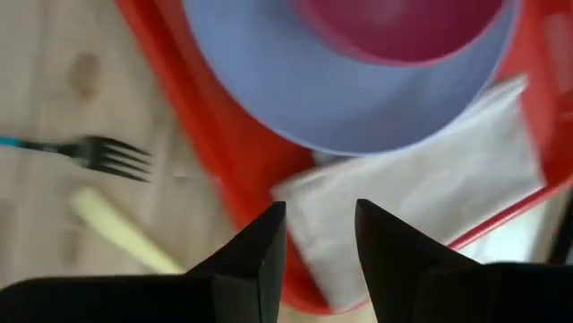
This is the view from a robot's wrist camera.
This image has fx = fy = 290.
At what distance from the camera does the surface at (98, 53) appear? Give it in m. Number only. 0.206
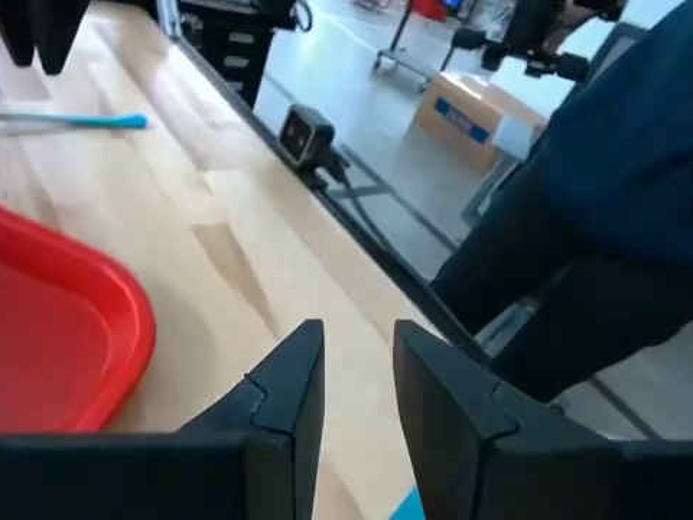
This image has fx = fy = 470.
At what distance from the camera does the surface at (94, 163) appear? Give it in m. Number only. 0.367
